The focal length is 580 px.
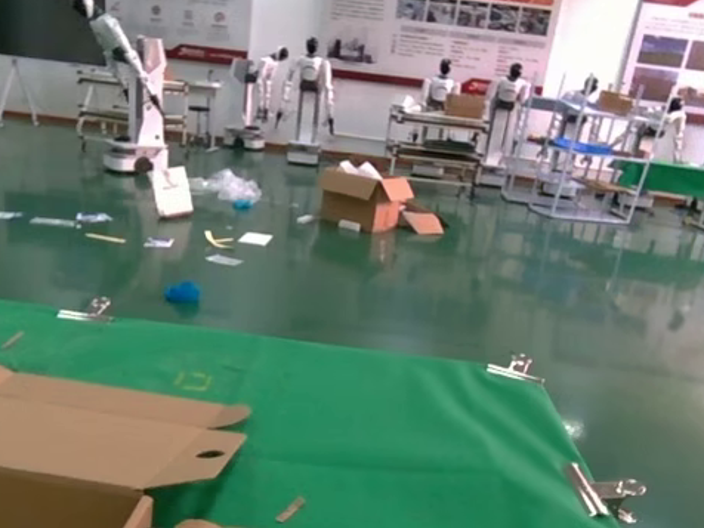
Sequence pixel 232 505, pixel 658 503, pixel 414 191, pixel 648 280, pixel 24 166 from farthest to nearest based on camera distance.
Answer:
pixel 414 191, pixel 24 166, pixel 648 280, pixel 658 503, pixel 232 505

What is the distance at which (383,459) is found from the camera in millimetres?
561

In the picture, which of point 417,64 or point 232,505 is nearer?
point 232,505

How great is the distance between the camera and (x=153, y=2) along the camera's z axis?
6.196m

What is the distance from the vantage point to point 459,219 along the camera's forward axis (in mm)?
5191

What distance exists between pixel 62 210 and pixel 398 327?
98.86 inches

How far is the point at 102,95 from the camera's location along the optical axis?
20.501 feet

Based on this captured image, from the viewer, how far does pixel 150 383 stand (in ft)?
2.120

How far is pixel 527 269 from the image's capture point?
407.6 cm

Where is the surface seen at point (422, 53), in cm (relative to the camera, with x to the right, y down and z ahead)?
(75.8, -226.6, 641.4)

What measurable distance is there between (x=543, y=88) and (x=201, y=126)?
3.743 metres

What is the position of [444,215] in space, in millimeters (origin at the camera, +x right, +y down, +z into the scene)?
(835, -437, 5310)

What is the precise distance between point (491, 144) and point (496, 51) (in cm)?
98.1

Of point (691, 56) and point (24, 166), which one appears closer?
point (24, 166)

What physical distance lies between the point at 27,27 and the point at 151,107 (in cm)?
232.8

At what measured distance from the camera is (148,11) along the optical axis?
6224 millimetres

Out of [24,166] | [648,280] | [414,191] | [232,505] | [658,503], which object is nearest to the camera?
[232,505]

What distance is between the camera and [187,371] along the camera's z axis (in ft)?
2.236

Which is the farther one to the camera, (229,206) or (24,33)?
(24,33)

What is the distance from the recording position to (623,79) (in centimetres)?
624.5

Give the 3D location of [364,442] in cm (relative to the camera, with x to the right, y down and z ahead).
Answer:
(1.3, 18.2, 58.0)

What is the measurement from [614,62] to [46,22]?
601.7 centimetres

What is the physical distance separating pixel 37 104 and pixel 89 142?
3.412 ft
